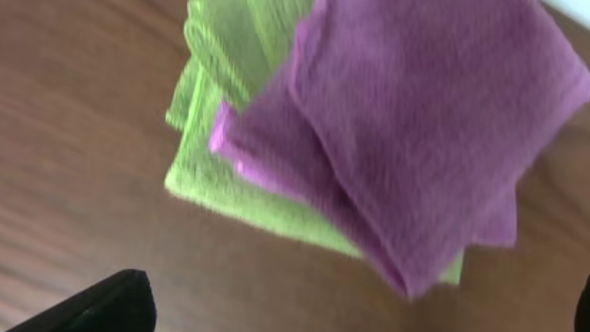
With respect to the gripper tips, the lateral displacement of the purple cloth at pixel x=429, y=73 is three centimetres right.
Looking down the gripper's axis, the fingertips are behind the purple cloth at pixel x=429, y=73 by twelve centimetres.
